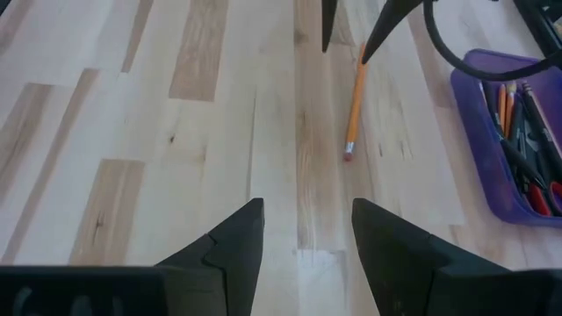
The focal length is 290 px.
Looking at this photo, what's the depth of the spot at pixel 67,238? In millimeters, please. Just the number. 219
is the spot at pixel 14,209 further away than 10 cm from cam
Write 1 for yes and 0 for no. 1
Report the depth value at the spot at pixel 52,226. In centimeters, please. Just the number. 22.1
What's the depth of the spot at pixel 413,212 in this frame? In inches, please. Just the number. 11.1
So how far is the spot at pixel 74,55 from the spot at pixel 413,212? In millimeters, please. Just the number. 383
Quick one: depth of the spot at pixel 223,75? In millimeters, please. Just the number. 317
